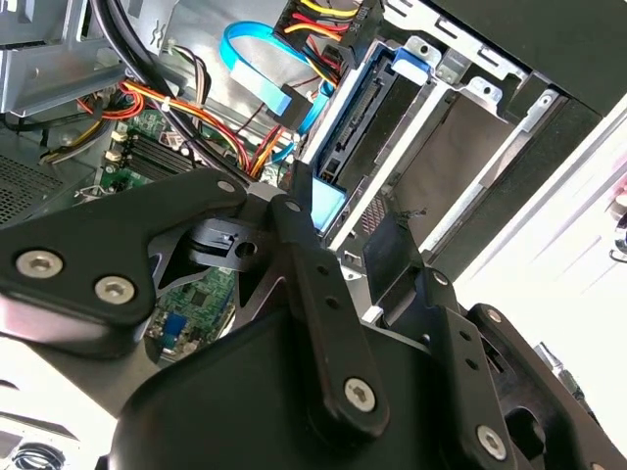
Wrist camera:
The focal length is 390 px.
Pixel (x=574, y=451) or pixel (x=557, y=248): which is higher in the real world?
It's pixel (x=574, y=451).

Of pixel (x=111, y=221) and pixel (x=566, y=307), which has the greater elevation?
Pixel (x=111, y=221) is higher.

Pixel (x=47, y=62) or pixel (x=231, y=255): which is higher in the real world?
Pixel (x=231, y=255) is higher.

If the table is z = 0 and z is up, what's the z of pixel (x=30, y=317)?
Its height is 0.310 m.

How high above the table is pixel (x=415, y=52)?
Its height is 0.158 m.

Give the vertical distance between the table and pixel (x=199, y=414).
It's 0.317 m up.

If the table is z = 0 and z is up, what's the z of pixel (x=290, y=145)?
Its height is 0.068 m.

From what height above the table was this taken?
The camera is at 0.352 m.

